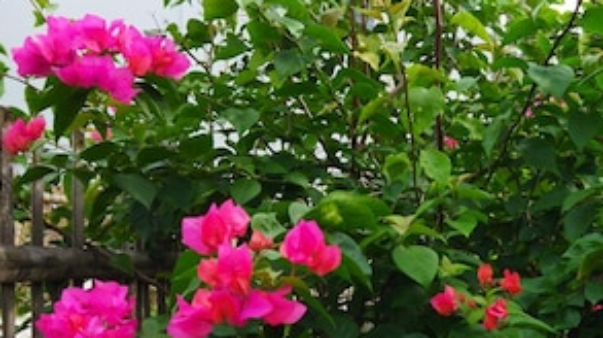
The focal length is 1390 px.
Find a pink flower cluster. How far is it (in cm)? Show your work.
Position in the image: (239, 273)
Opposite edges: (169, 320), (324, 235)
Span in the image = √((324 − 169)² + (320 − 235)²) = 177 px
Actual span ≈ 25.3 cm
Distance from the camera = focal length × actual span ÷ span in the image = 1390 × 25.3 ÷ 177 = 198.7 cm
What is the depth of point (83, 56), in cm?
228.2
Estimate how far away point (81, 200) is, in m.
2.69
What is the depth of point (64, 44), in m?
2.26
